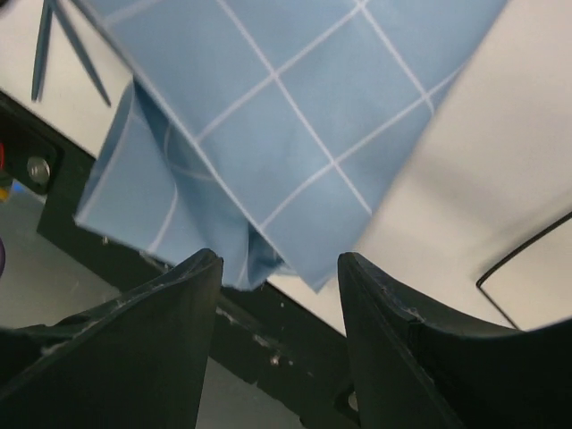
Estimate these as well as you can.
<question>Check whether the distance from the camera to the spot at pixel (216, 96) exceeds 20 in.</question>
<answer>no</answer>
<question>How far is the spot at pixel (384, 362) from me, looking through this camera?</question>
<answer>3.4 in</answer>
<question>Guess how far the mat at (276, 97) is from the lens.</question>
<answer>10.3 in</answer>
<question>Please report the distance between the lens and the spot at pixel (230, 380).</question>
<answer>17.0 in</answer>
